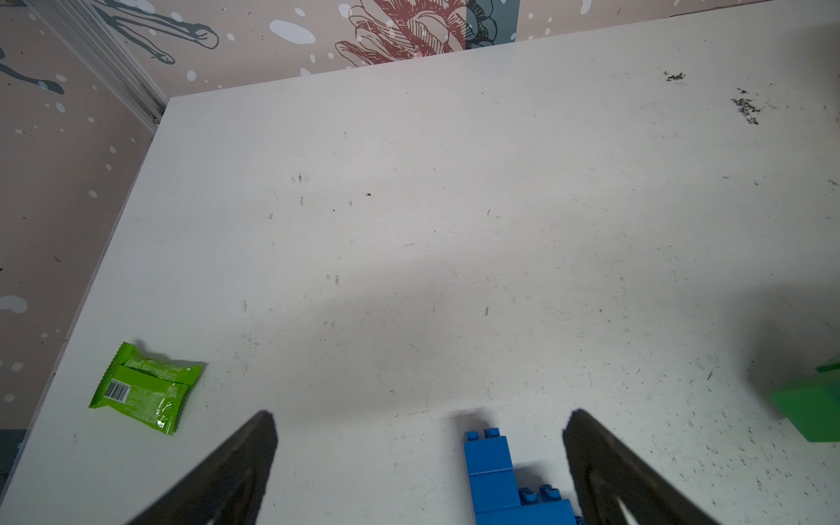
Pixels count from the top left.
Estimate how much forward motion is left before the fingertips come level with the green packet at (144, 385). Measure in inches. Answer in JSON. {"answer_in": 4.9}
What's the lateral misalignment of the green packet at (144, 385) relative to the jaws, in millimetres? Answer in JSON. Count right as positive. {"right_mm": -244}
